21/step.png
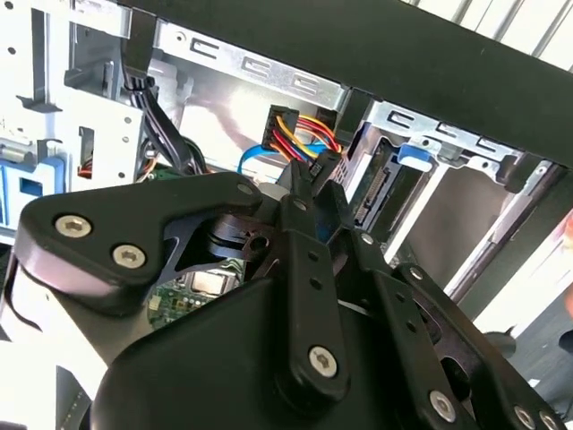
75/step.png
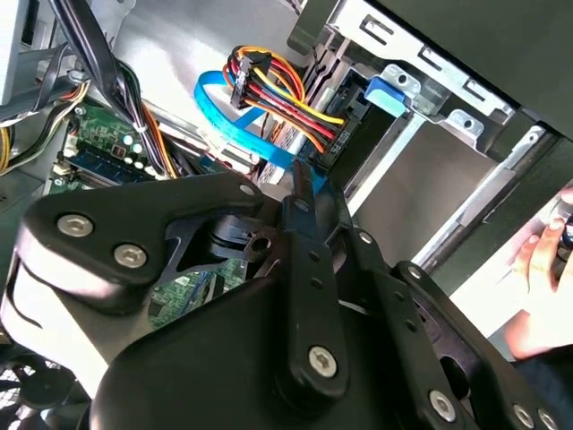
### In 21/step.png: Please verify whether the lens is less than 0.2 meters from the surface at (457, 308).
yes

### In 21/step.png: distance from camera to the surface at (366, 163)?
approx. 0.195 meters

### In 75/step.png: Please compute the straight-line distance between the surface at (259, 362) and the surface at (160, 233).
approx. 0.036 meters

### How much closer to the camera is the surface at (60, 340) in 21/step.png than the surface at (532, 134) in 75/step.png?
0.072 meters

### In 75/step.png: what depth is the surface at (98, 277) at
approx. 0.066 meters

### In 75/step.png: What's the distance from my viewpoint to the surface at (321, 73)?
approx. 0.192 meters

